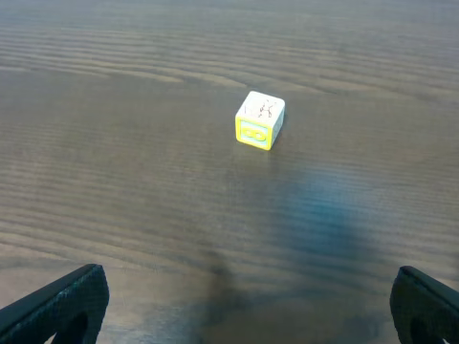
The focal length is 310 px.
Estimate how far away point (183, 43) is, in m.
0.34
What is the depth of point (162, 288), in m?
0.19
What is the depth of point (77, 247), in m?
0.21
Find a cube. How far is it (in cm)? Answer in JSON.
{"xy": [260, 113], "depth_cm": 23.6}
